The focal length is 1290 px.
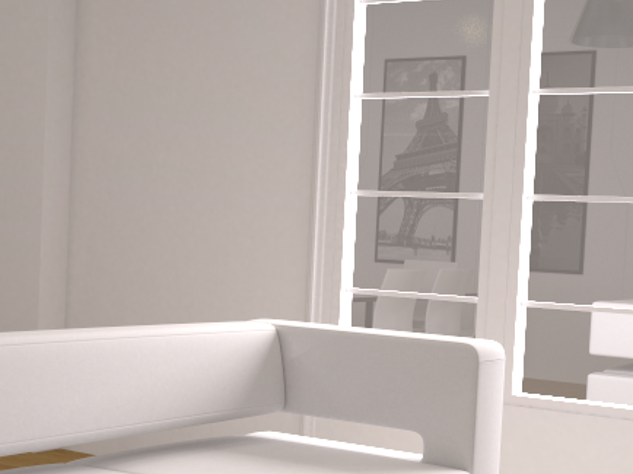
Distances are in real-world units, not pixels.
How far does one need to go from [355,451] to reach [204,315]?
2.30 metres

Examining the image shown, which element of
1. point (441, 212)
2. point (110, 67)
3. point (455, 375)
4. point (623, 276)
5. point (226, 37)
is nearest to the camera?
point (455, 375)

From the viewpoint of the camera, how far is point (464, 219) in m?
5.19

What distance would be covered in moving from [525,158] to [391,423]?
1737mm

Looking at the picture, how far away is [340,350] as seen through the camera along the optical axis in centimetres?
369

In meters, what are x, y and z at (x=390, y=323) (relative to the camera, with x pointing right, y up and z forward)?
(0.30, -0.36, 5.36)

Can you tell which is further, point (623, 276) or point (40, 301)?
point (40, 301)

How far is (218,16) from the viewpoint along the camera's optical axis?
582 centimetres

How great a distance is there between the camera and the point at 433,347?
3.53 metres

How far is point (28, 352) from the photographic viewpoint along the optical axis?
2950 millimetres

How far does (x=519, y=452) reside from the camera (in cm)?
498

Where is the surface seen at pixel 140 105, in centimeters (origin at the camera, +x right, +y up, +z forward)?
(-82, 61, 606)

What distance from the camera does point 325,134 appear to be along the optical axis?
216 inches

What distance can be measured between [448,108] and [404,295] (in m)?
0.78

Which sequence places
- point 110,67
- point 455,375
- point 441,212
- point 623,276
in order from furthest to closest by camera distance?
point 110,67
point 441,212
point 623,276
point 455,375

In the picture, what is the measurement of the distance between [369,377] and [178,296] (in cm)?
241

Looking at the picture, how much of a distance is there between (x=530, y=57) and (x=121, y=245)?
218 cm

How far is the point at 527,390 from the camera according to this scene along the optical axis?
5.02 meters

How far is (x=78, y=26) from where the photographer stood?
6.29m

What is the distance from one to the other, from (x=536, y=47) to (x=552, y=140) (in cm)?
37

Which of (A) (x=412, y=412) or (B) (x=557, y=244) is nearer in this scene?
(A) (x=412, y=412)

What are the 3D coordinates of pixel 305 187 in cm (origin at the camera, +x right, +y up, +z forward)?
(-5, 21, 555)
